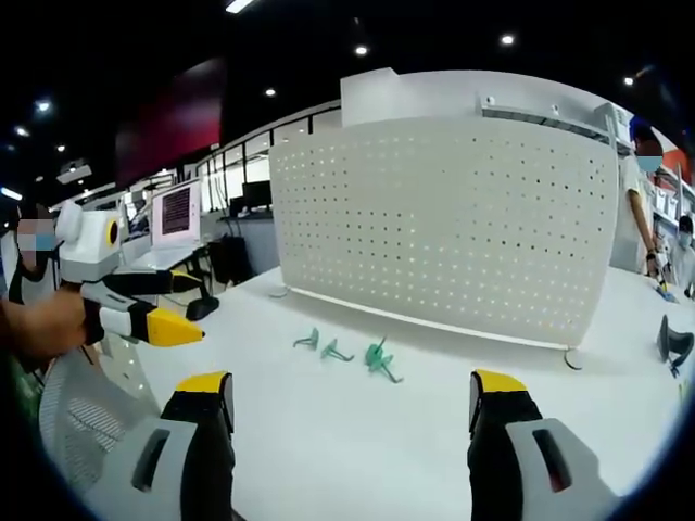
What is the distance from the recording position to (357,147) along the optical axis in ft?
1.21

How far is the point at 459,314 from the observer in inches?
14.78

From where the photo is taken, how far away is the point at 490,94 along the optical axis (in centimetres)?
170.0

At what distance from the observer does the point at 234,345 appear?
37.3 centimetres

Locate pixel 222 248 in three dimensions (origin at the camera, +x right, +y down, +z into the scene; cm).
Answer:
(-148.8, -23.7, 234.6)

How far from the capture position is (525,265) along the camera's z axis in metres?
0.29

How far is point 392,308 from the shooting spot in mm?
448

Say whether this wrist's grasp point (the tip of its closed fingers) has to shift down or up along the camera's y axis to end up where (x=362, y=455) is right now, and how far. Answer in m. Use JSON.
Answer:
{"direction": "down", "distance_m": 0.148}

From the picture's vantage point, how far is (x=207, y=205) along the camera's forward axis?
5034mm

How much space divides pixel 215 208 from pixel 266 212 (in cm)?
360.1

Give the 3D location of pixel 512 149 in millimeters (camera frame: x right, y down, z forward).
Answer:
(236, -175, 241)

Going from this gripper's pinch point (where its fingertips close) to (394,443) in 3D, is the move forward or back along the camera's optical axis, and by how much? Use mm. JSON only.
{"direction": "forward", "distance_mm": 73}

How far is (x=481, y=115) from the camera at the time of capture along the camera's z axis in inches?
56.65

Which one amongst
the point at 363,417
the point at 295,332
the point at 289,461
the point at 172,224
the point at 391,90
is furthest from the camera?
the point at 391,90

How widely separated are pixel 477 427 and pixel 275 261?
243.0 cm

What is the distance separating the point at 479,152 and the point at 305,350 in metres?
0.42

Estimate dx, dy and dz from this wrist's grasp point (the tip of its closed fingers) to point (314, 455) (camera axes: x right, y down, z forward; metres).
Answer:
(-0.052, 0.151, 0.061)

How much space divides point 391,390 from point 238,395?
0.719 ft

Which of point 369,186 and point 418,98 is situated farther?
point 418,98

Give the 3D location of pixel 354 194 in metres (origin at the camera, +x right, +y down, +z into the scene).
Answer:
(0.006, -0.136, 0.407)

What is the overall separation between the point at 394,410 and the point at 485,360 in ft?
0.58

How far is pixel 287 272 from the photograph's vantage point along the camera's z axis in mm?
581

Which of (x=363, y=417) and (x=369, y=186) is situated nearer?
(x=363, y=417)

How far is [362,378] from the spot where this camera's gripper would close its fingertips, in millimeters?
205

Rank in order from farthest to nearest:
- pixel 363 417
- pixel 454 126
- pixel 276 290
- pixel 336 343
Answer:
pixel 276 290
pixel 336 343
pixel 454 126
pixel 363 417

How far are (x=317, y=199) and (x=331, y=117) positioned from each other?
12.183 feet

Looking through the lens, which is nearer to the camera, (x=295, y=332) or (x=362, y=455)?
(x=362, y=455)
